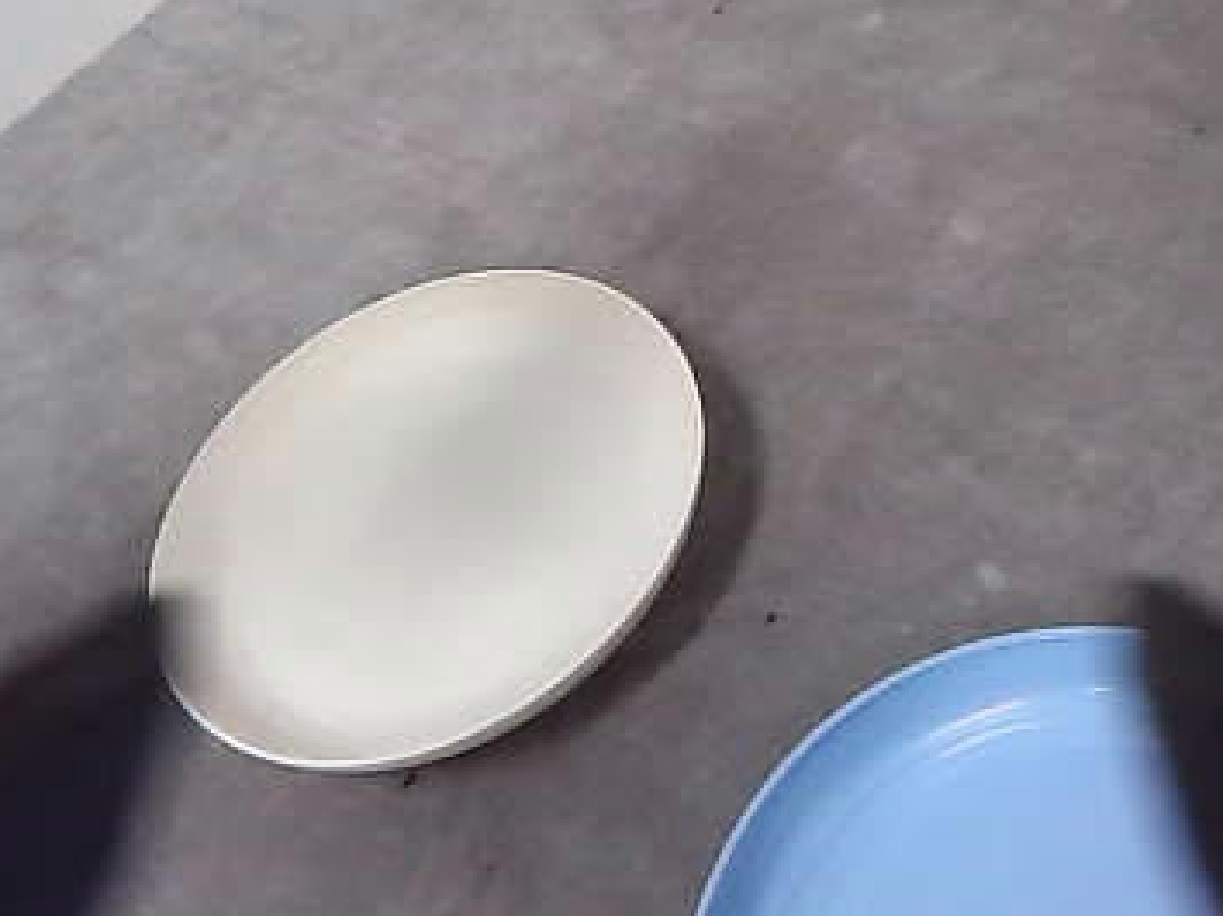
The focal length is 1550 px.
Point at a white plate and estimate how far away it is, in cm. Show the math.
Location: (437, 516)
Edge pixels: (189, 715), (669, 331)
Size in pixels = √((669 − 189)² + (715 − 331)²) = 615 px
Real size ≈ 20.0 cm
Distance = focal length × real size / size in pixels = 1550 × 20.0 / 615 = 50.4 cm
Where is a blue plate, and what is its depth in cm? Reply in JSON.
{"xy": [1007, 903], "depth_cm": 39.2}
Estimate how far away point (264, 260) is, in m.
0.684
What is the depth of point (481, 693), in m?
0.482
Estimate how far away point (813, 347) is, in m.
0.547
